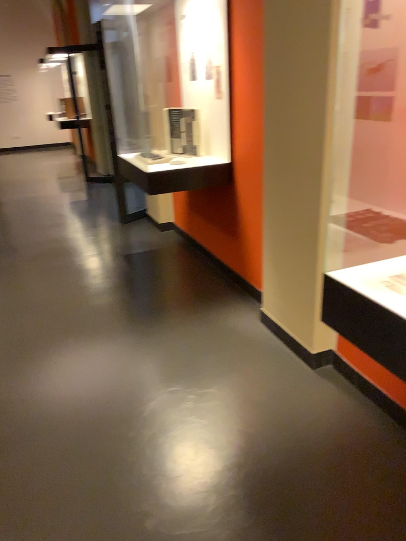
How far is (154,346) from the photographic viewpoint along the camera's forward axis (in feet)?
8.48

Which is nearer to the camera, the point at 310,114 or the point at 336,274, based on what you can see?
the point at 336,274

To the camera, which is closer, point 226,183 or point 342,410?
point 342,410

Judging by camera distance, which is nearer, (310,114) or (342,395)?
(310,114)

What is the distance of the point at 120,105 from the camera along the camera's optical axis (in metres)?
4.64

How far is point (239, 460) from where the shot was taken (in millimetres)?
1767

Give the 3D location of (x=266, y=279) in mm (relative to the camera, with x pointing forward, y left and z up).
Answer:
(2447, -352, -79)

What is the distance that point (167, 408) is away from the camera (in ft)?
6.84

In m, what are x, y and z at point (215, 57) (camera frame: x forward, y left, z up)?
(2.87, -0.09, 1.33)

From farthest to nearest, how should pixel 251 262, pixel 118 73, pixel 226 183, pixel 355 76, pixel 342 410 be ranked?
pixel 118 73, pixel 226 183, pixel 251 262, pixel 342 410, pixel 355 76

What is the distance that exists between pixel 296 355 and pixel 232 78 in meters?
1.70

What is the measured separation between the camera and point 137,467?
1755 millimetres

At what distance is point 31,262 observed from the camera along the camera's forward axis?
4000 mm

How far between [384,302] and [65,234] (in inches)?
161

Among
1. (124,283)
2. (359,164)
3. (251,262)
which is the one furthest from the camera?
(124,283)

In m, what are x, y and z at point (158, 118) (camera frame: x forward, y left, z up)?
(3.52, 0.34, 1.15)

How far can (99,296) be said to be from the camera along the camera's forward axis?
10.7 feet

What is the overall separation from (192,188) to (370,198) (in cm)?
150

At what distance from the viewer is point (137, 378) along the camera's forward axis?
2.31m

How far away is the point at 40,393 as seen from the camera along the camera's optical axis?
2227 millimetres

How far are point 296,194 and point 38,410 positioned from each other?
5.20 feet

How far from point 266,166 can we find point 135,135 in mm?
2756

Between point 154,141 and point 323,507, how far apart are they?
2.90 m
